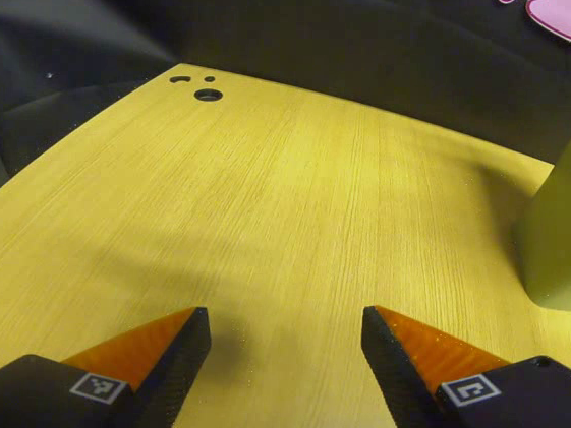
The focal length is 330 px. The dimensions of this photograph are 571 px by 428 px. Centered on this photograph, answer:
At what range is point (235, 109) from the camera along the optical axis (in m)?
0.559

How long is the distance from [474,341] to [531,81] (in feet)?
1.769

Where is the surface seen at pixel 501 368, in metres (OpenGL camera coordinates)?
(0.068, -0.059, -0.076)

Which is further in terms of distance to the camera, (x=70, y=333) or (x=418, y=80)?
(x=418, y=80)

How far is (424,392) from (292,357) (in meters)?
0.198

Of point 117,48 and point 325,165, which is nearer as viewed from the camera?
point 325,165

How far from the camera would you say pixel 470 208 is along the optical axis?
456 millimetres

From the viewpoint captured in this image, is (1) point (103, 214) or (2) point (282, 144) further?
(2) point (282, 144)

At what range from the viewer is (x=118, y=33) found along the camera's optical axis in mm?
541

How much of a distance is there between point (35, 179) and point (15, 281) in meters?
0.174

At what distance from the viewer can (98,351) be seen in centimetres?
9.9

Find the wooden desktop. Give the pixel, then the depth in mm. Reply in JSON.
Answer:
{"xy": [259, 231], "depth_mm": 361}

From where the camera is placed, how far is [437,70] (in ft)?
1.661

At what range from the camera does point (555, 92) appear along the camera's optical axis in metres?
0.440

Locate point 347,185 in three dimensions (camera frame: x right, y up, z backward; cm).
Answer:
(8.8, 4.4, -45.1)

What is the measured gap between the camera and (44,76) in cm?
52.3

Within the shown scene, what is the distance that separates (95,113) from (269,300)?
0.680 meters

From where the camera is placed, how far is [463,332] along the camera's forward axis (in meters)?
0.294
